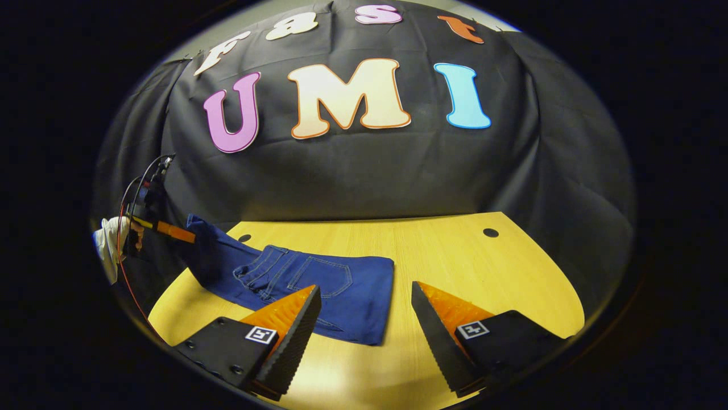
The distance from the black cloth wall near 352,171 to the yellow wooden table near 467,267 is 0.450m.
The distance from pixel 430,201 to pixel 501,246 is 0.294m.
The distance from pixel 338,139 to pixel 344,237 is 0.340m.
